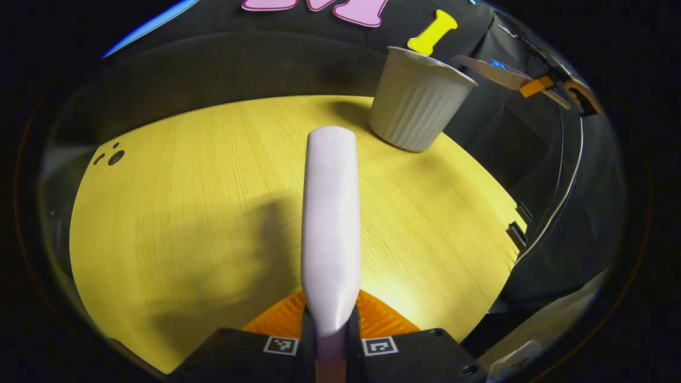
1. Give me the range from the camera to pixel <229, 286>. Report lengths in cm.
About 15.6cm.
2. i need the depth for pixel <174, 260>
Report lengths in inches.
About 5.9in.
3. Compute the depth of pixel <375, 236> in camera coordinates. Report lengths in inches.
About 9.7in.
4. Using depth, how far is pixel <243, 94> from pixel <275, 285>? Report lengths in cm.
About 47.4cm.
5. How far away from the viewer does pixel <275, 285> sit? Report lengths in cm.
About 17.2cm.
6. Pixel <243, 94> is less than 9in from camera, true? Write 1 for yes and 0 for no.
0
